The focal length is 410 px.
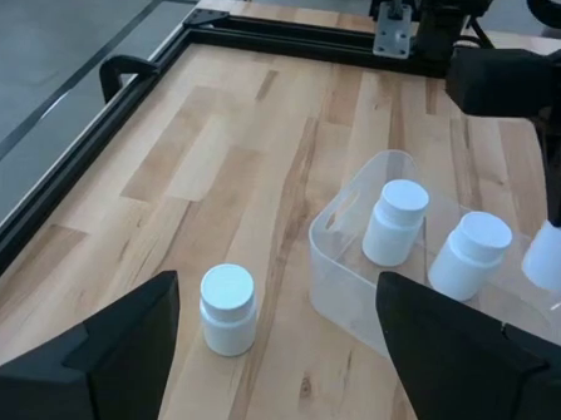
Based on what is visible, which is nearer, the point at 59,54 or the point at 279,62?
the point at 279,62

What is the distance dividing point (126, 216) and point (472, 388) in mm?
389

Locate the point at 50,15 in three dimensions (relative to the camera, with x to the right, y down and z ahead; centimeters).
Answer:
(-186.6, -158.4, 315.7)

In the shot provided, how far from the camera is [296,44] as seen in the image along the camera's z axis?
0.655 metres

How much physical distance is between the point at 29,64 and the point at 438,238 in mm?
3111

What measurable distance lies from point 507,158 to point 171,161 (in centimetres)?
40.4

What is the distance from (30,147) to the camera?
208.2 cm

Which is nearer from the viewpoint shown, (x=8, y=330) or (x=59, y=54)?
(x=8, y=330)

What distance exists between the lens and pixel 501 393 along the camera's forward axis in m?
0.065

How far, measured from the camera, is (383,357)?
327mm

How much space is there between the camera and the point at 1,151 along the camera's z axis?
2052 millimetres

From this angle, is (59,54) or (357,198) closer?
(357,198)

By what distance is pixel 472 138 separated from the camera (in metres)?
0.538

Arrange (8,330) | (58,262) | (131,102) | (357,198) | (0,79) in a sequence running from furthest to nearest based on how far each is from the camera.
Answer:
(0,79)
(131,102)
(357,198)
(58,262)
(8,330)

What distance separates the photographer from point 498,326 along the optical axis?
7.7 cm

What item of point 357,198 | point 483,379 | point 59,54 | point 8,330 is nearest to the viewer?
point 483,379

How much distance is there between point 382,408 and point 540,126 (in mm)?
213

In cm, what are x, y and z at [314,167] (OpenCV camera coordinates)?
(3.8, -4.9, 48.0)

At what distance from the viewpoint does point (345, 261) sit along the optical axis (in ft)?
1.257

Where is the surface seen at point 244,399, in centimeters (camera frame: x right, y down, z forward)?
(-2.7, 14.1, 29.7)

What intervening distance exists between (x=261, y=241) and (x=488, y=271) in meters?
0.194

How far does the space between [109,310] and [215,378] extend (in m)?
0.254

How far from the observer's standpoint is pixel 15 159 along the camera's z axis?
2.013 metres
